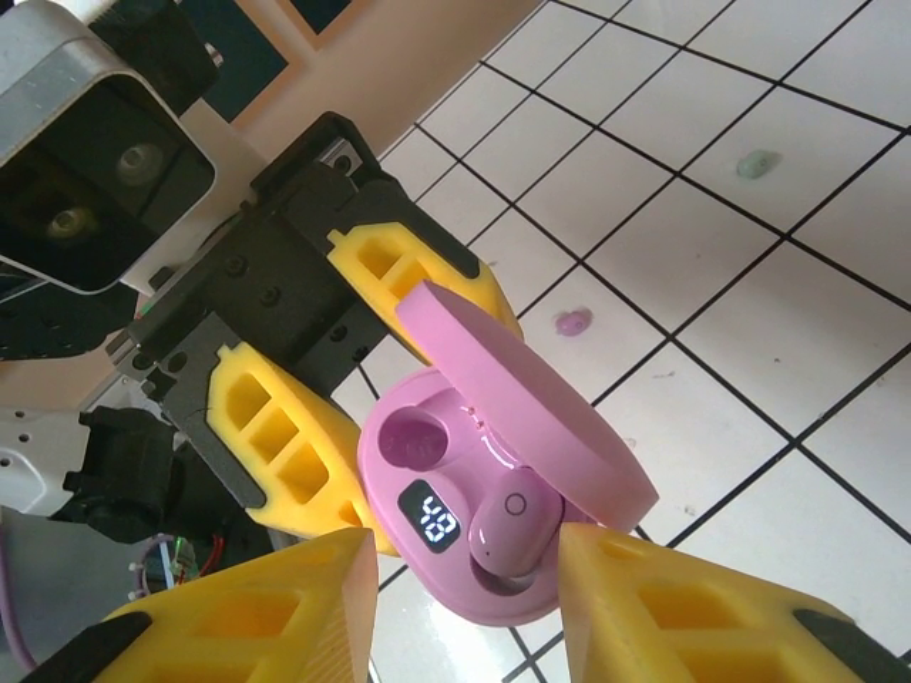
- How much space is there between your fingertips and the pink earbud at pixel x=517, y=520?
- 1.6cm.
